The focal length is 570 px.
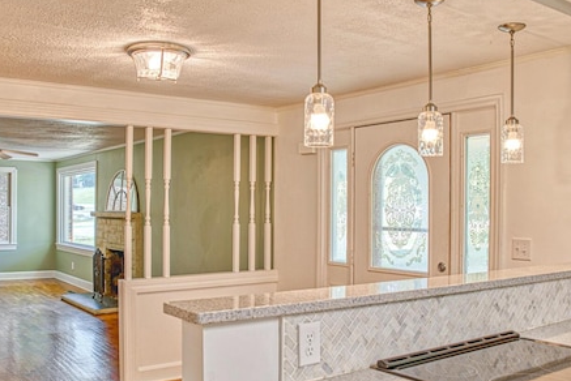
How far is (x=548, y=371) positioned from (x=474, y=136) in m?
1.93

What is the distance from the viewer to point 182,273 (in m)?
5.67

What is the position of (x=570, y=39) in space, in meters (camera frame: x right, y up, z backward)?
(1.38, 0.73, -2.85)

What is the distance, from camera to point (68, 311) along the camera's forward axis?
7.16 meters

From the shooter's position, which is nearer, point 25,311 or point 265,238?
point 265,238

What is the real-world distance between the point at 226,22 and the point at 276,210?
2.56 m

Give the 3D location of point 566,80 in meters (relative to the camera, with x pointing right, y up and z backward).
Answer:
(1.44, 0.56, -3.00)

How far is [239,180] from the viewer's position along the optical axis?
4.95 meters

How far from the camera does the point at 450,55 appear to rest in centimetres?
316

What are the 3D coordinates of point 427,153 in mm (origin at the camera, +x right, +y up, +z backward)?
(534, 138, -2170)

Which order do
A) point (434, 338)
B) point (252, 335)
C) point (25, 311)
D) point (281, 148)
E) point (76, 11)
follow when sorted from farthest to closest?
point (25, 311)
point (281, 148)
point (76, 11)
point (434, 338)
point (252, 335)

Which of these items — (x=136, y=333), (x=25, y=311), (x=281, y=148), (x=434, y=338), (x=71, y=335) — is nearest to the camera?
(x=434, y=338)

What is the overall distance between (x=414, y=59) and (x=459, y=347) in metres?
1.86

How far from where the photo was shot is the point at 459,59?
3.24 metres

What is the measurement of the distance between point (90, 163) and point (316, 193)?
533cm

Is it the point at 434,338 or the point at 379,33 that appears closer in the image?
the point at 434,338

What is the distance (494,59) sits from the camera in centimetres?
324

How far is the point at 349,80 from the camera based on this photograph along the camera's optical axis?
12.3 feet

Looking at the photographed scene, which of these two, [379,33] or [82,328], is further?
[82,328]

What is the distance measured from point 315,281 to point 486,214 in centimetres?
162

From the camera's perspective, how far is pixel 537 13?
248 centimetres

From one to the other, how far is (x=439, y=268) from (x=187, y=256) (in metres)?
2.95

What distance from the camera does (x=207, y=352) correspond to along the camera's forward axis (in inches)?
55.9
